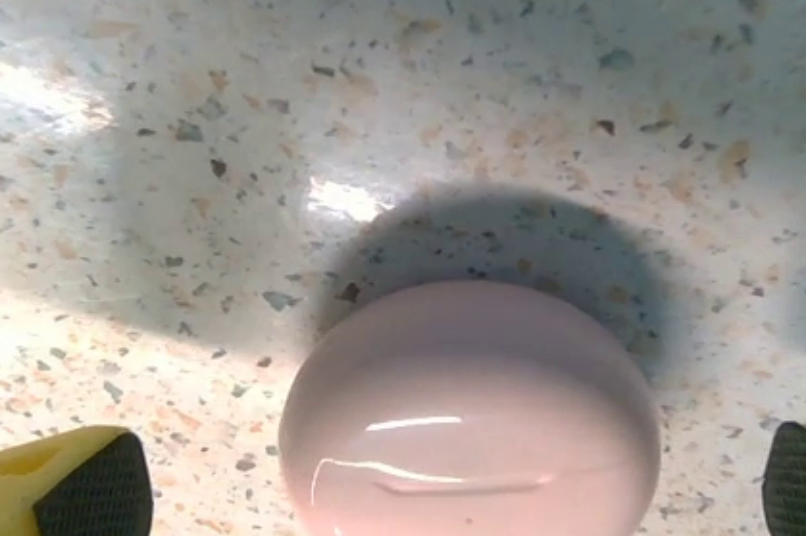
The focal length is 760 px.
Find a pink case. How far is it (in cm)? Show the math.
Pixel: (472, 435)
Edge pixels: (277, 440), (660, 440)
Size in the image = 660 - 277 = 383 px
Real size ≈ 4.8 cm
Distance from the camera = focal length · real size / size in the image = 760 · 4.8 / 383 = 9.5 cm
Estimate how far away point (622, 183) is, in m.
0.092
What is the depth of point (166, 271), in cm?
10.1
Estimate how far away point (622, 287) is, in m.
0.099
